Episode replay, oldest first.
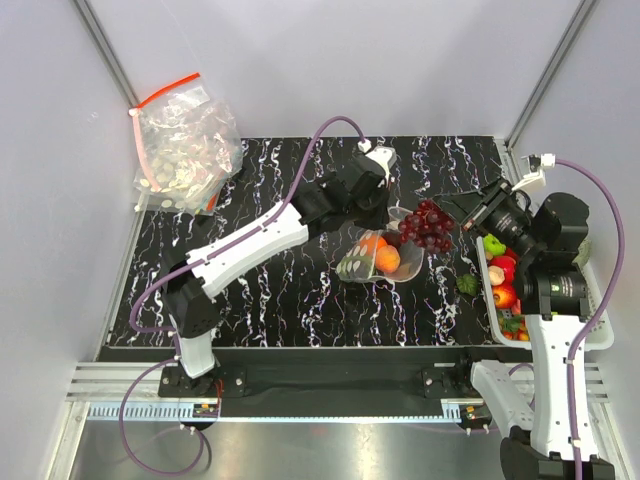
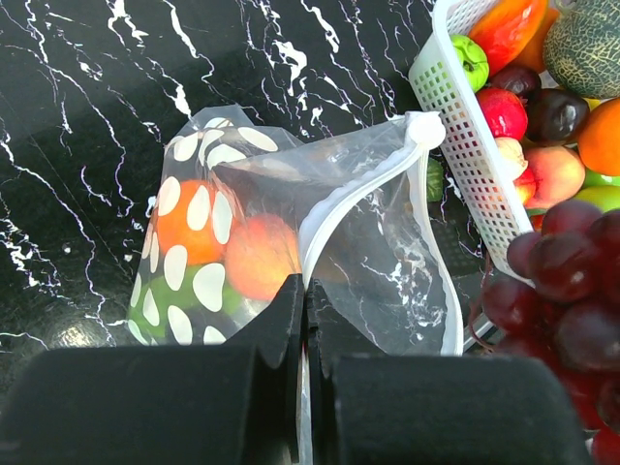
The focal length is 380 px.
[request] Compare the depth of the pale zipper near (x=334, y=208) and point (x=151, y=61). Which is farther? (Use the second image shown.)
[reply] Point (x=151, y=61)
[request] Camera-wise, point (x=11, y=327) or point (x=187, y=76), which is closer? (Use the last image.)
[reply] Point (x=11, y=327)
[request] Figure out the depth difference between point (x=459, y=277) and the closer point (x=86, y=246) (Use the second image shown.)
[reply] 13.5 cm
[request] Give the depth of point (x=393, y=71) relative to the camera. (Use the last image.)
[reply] 43.5 cm
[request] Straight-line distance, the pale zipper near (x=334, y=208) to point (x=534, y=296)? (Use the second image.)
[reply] 8.4 cm
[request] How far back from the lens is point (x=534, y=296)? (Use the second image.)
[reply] 14.3 cm
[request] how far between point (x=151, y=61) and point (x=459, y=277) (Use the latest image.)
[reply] 41.3 cm
